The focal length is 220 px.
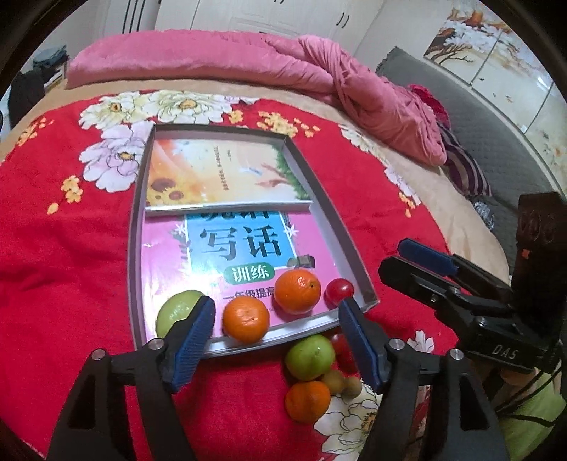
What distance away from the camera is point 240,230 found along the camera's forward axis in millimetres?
235

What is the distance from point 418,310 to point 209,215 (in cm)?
30.8

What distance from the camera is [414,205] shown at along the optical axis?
16.00 inches

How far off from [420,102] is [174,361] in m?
1.459

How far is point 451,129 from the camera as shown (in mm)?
1035

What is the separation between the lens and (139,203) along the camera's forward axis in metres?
0.187

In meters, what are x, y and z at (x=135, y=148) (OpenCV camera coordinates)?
(-0.207, -0.136, 0.245)

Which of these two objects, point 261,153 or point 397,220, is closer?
point 261,153

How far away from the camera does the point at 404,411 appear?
0.042 metres

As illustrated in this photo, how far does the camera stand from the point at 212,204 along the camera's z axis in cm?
22.6

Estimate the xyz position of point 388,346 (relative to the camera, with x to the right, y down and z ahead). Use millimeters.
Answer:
(43, 41, 72)

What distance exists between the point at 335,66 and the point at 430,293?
33.50 inches

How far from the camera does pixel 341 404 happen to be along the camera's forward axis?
0.556 ft

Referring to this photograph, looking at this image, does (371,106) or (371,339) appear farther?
(371,106)

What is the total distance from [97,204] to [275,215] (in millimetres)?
214

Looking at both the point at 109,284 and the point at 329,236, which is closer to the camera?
the point at 109,284

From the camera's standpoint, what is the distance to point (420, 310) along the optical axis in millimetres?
260
